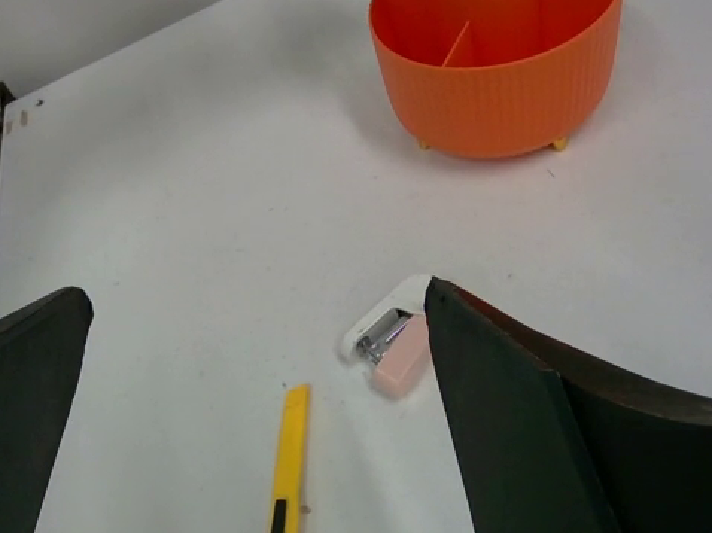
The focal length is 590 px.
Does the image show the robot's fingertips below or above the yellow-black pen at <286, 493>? Above.
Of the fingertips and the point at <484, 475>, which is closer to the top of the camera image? The fingertips.
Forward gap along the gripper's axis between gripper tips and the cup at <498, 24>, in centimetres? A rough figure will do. Around 23 centimetres.
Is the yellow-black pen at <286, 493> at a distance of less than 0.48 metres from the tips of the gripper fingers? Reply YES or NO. YES.
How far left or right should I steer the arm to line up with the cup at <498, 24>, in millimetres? Right: 135 millimetres.
